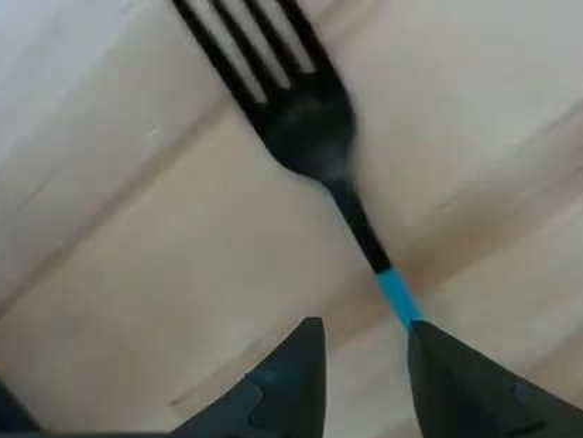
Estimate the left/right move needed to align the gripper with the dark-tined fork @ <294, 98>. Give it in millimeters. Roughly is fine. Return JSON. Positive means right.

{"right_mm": -18}

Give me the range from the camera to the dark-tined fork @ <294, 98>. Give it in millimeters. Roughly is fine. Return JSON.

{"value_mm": 114}

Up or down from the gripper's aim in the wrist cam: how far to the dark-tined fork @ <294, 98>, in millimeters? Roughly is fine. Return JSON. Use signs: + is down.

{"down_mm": -54}

